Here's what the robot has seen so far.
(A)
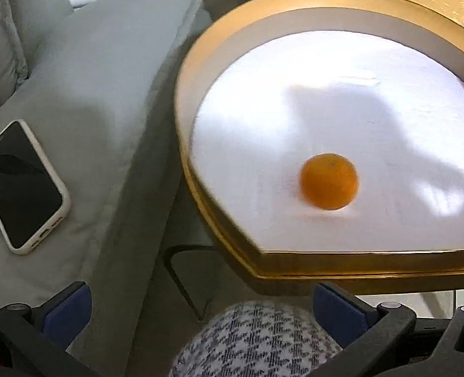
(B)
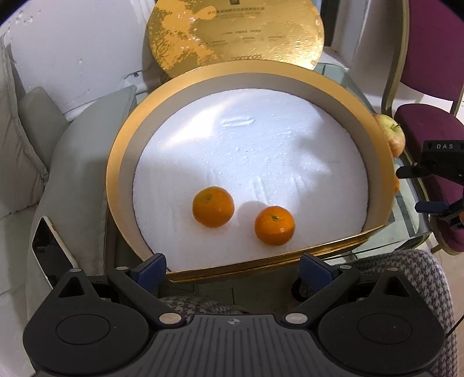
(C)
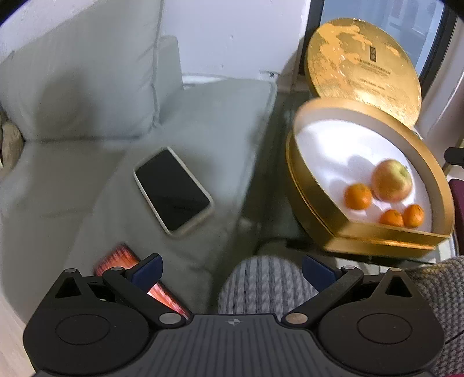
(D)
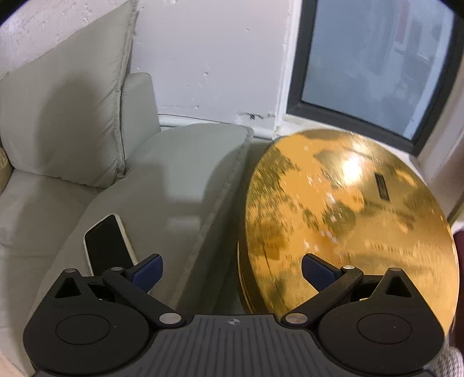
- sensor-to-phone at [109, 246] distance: 28.1 centimeters.
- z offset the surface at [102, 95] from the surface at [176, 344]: 28.6 centimeters.
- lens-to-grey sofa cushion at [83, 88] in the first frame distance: 39.3 centimeters.
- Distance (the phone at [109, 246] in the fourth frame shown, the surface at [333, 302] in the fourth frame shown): 31.2 centimeters.
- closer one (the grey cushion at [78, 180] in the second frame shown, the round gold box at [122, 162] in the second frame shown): The round gold box.
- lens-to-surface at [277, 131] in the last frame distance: 52.8 centimeters.
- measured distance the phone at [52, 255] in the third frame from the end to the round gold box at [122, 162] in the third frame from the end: 20.3 centimeters.
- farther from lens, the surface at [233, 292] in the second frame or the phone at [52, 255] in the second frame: The surface at [233, 292] in the second frame.
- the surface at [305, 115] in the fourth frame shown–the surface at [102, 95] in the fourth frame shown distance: 50.7 centimeters.
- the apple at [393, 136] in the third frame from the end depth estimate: 23.9 centimeters.
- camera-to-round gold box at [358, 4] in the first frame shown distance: 38.4 centimeters.
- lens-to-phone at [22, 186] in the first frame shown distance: 32.5 centimeters.
